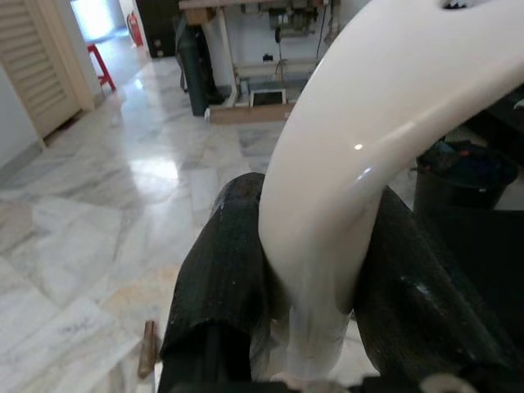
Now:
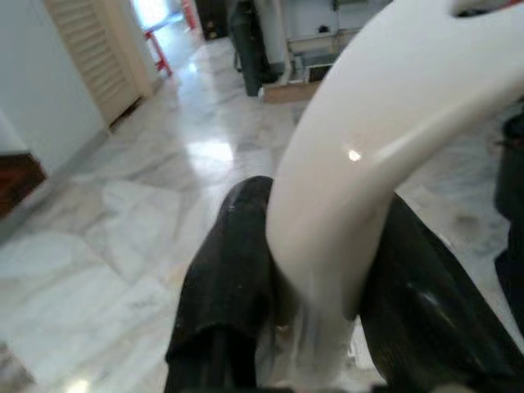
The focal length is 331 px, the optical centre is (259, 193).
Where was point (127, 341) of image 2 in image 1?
[55, 368]
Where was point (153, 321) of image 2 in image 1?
[87, 345]
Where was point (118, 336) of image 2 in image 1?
[45, 364]
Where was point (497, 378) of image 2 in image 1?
on the gripper
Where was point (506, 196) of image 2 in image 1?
[422, 216]
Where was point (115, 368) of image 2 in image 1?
out of view
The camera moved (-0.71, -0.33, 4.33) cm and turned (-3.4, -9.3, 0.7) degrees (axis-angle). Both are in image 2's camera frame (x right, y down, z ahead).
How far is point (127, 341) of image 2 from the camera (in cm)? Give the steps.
Same point in image 1: (55, 368)
Lens distortion: small
Without the rotation = (55, 368) rotated by (3.4, 9.3, -0.7) degrees = (129, 333)
Shift in y = 333 - 341 = -8 px, too small to triangulate
Depth: about 98.5 cm
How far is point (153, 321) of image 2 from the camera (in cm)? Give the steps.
Same point in image 1: (87, 345)
Lens distortion: small
Without the rotation = (87, 345) rotated by (3.4, 9.3, -0.7) degrees = (155, 314)
Shift in y = 314 - 321 = -7 px, too small to triangulate
Depth: about 101.8 cm
